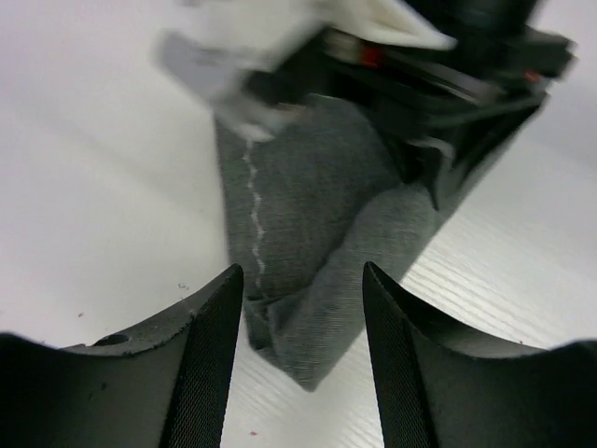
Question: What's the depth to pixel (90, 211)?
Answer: About 0.251 meters.

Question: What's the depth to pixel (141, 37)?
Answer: About 0.273 meters.

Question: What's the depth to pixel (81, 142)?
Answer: About 0.259 meters.

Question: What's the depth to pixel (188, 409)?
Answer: About 0.082 meters.

